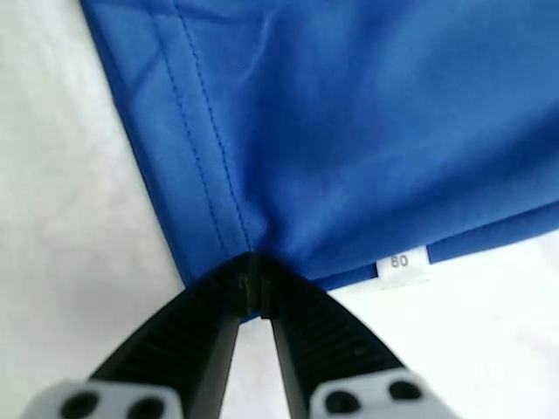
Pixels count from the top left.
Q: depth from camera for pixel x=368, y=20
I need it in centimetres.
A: about 10.4 centimetres
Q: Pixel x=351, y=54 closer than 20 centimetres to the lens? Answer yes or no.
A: yes
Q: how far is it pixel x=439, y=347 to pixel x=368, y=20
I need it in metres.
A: about 0.097 metres
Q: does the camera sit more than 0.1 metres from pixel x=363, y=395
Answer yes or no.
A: no
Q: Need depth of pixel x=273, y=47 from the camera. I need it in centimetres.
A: about 10.8 centimetres
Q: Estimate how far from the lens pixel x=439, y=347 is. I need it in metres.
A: about 0.122 metres
